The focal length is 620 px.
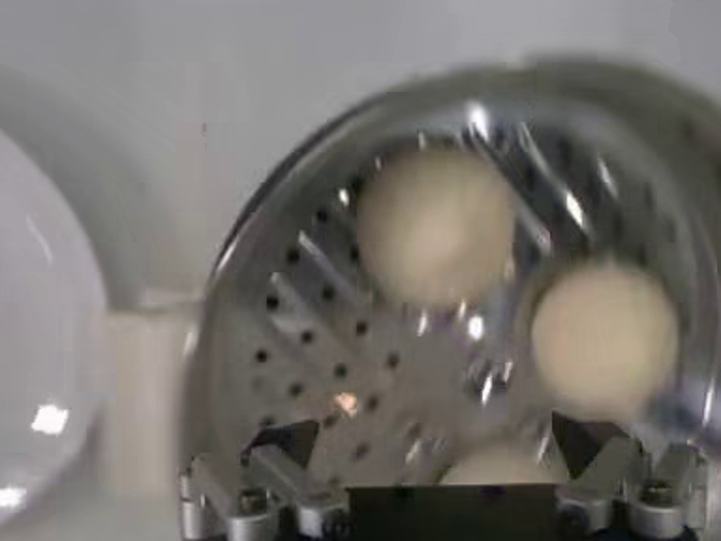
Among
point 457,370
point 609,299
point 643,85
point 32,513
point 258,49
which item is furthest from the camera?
point 32,513

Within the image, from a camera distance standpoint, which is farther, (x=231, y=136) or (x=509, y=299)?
(x=231, y=136)

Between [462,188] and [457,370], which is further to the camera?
[457,370]

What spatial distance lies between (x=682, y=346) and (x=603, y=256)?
76 millimetres

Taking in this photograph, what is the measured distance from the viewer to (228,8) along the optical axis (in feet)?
1.354

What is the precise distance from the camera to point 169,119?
0.423 metres

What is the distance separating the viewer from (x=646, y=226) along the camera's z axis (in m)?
0.317

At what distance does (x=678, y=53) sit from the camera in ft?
1.468

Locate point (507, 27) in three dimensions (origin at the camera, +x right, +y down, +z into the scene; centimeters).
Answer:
(10.4, -17.0, 43.2)

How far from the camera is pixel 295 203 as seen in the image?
0.966ft

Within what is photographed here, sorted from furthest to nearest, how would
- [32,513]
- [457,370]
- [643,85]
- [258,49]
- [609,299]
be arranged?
[32,513] > [258,49] > [457,370] > [609,299] > [643,85]

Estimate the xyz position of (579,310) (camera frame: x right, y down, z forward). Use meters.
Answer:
(0.107, 0.020, 0.292)

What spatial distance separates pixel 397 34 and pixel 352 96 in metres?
0.051

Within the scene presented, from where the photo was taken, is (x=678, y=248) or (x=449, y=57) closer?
(x=678, y=248)

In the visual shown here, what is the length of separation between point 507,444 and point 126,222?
0.288 m

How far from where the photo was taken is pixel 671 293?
32.8 cm

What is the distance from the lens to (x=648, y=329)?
282 millimetres

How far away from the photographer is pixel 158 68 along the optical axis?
416mm

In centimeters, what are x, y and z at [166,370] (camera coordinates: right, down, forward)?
(-7.8, 4.1, 25.6)

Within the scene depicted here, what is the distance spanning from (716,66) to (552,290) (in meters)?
0.277

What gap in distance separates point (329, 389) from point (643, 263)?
181 millimetres

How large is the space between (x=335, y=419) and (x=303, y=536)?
0.584ft

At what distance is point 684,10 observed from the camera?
0.440m
